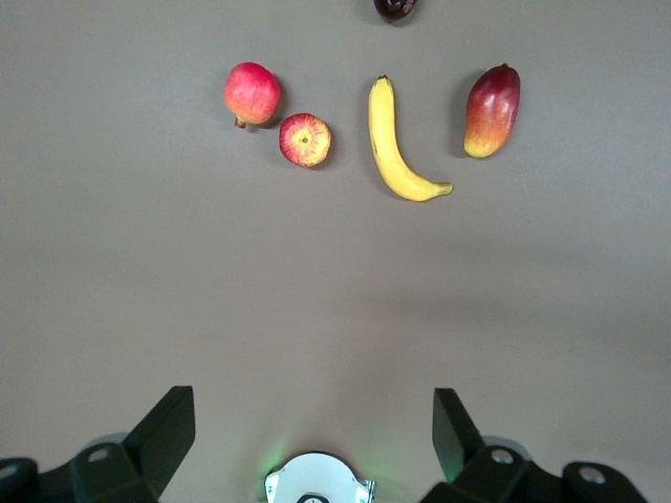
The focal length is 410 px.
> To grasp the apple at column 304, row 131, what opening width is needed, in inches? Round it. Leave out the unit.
3
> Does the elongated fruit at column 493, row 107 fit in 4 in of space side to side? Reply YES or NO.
YES
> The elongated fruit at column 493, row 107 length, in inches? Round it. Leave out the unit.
5
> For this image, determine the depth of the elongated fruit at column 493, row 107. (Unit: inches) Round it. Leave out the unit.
21
